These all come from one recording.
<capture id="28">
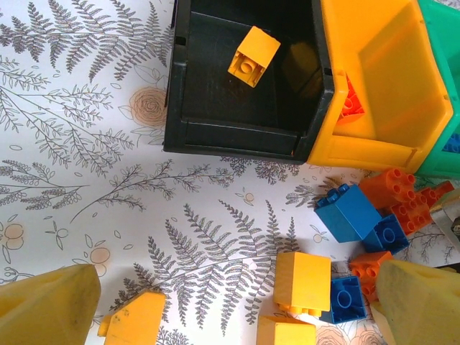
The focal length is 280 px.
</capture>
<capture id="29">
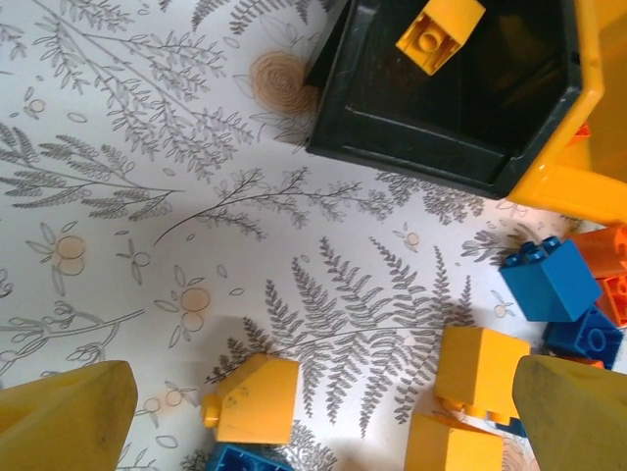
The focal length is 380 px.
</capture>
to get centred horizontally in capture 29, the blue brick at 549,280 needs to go left.
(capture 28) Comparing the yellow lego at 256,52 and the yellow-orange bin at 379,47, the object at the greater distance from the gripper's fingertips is the yellow-orange bin.
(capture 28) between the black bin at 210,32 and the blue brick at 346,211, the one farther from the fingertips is the black bin.
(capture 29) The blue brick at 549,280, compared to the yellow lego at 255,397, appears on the right side in the image.
